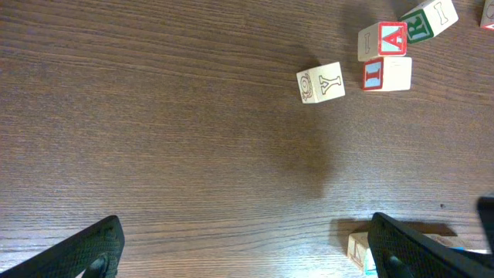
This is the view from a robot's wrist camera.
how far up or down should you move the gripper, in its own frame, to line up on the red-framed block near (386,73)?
2.5 centimeters up
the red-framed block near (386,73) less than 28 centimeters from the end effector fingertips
yes
